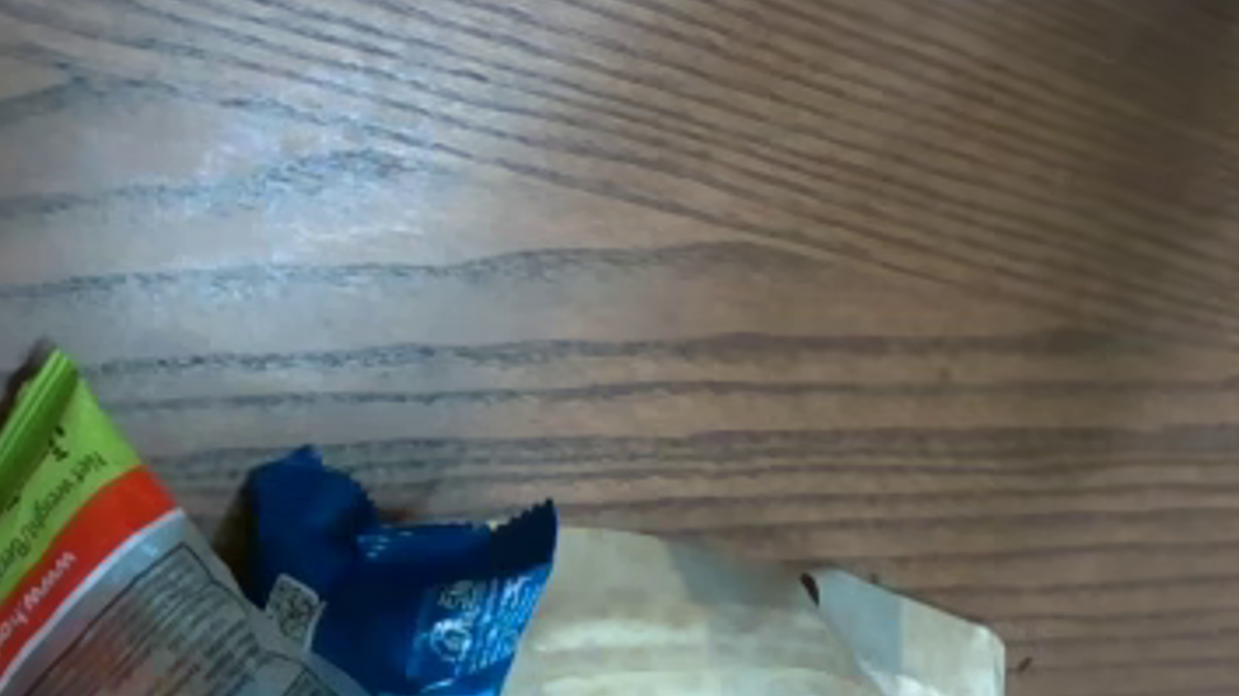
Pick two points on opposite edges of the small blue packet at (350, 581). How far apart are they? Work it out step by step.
Physical size ≈ 4.9 cm
Opposite edges: (253, 546), (517, 642)
Apparent size = √((517 − 253)² + (642 − 546)²) = 281 px
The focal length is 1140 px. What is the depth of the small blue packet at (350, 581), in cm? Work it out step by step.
Distance = focal length × physical size ÷ apparent size = 1140 × 4.9 ÷ 281 = 19.9 cm
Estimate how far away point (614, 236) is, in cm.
22.7
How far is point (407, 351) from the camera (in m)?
0.215
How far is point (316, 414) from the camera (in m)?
0.210
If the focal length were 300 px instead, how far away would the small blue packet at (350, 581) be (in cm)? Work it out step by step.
Distance = focal length × physical size ÷ apparent size = 300 × 4.9 ÷ 281 = 5.2 cm
